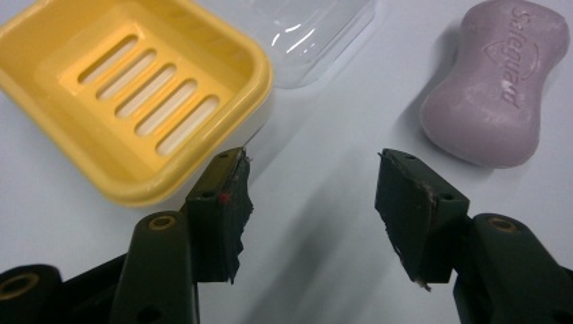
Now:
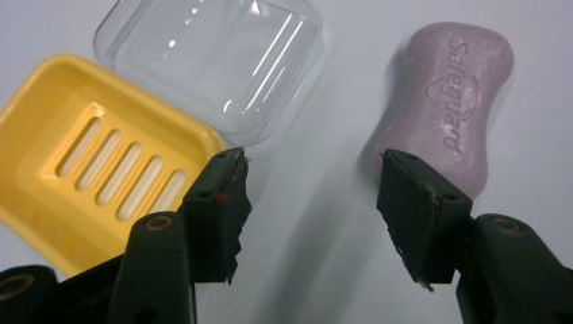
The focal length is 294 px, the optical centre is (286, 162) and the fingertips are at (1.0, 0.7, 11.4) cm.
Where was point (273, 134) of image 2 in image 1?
[315, 82]
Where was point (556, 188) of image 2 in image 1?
out of view
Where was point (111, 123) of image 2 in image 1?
[149, 42]
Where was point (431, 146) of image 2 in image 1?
[489, 97]
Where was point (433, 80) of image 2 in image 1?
[493, 41]
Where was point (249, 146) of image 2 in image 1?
[288, 89]
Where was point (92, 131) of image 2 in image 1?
[126, 48]
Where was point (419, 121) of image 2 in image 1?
[477, 74]
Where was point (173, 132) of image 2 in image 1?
[217, 54]
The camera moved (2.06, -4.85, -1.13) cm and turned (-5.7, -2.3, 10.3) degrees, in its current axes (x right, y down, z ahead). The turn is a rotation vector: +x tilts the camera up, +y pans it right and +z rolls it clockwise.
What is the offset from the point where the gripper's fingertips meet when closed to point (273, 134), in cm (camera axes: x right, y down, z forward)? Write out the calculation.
Same point in image 1: (315, 82)
Lens distortion: small
Without the rotation = (315, 82) rotated by (5.7, 2.3, -10.3) degrees = (310, 44)
Disparity in y = 44 - 134 = -90 px
Pixels from centre = 44 - 162 = -118 px
Depth = (focal length * move down - pixels from centre * move ahead) / disparity = (294 * (-4.85) - (-118) * (-1.13)) / (-90) = (-1425.9 - 133.34) / (-90) = -1559.24 / (-90) = 17.3 cm
Right of the camera = (x - centre x) * depth / focal length = (273 - 286) * 17.3 / 294 = -0.8 cm
Down from the camera = (y - centre y) * depth / focal length = (134 - 162) * 17.3 / 294 = -1.6 cm
Offset = (right, down, depth) - fingertips = (-0.8, -1.6, 17.3) - (1.0, 0.7, 11.4) = (-1.8, -2.3, 5.9) cm
Between the fingers? no
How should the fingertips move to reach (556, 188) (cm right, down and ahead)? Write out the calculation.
Same point in image 1: out of view, so can't triangulate
Depth by eye ~ 14.8 cm
Right of the camera = (x - centre x) * depth / focal length = (556 - 286) * 14.8 / 294 = 13.6 cm
Down from the camera = (y - centre y) * depth / focal length = (188 - 162) * 14.8 / 294 = 1.3 cm
Offset = (right, down, depth) - fingertips = (13.6, 1.3, 14.8) - (1.0, 0.7, 11.4) = (12.6, 0.6, 3.4) cm
Between the fingers? no
